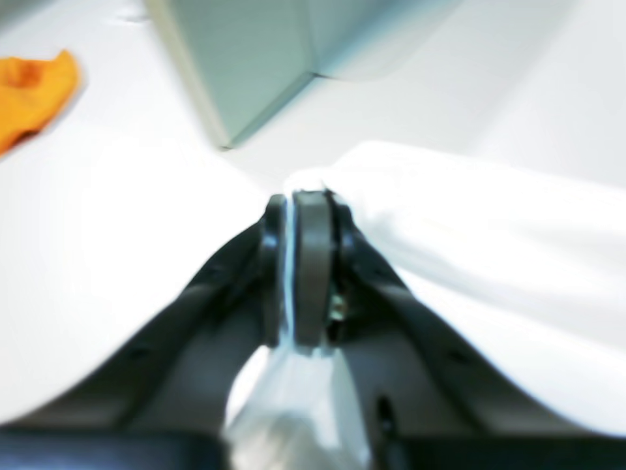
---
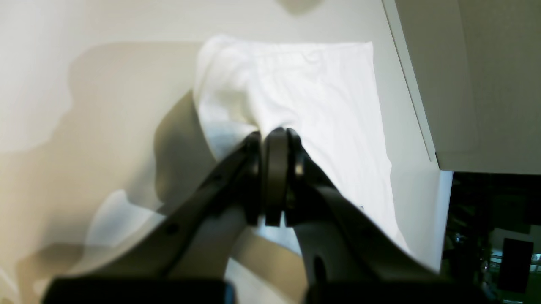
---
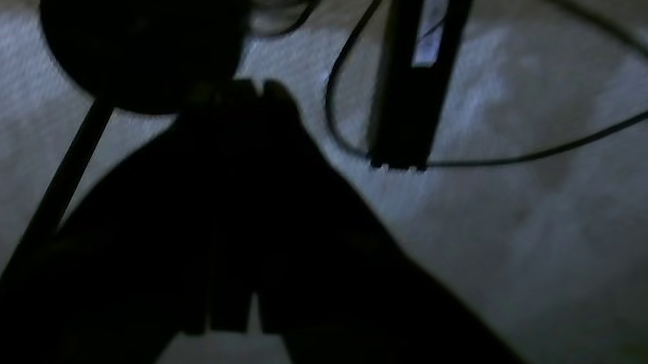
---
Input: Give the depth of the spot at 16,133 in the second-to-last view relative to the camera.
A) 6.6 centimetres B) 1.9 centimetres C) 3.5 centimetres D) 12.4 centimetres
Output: D) 12.4 centimetres
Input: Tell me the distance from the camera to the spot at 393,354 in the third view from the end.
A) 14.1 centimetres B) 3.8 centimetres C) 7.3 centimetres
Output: C) 7.3 centimetres
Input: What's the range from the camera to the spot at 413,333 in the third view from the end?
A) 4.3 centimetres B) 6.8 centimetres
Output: B) 6.8 centimetres
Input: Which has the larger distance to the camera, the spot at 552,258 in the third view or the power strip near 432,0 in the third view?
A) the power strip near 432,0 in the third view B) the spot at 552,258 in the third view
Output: B) the spot at 552,258 in the third view
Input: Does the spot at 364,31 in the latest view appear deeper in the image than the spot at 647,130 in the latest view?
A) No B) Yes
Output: A) No
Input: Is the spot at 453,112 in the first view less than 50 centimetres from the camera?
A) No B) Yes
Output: B) Yes
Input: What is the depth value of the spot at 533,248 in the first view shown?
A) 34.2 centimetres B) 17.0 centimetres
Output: B) 17.0 centimetres
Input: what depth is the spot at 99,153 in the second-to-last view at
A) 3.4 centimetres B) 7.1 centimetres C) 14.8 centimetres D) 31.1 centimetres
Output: C) 14.8 centimetres
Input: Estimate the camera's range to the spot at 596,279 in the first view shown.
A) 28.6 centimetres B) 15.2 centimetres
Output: B) 15.2 centimetres
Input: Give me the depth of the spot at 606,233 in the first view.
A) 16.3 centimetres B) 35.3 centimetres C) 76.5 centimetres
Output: A) 16.3 centimetres
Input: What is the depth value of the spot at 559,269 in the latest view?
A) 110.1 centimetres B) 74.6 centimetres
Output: A) 110.1 centimetres
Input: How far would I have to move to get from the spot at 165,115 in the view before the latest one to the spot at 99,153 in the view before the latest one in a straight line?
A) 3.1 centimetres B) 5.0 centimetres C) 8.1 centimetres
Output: B) 5.0 centimetres
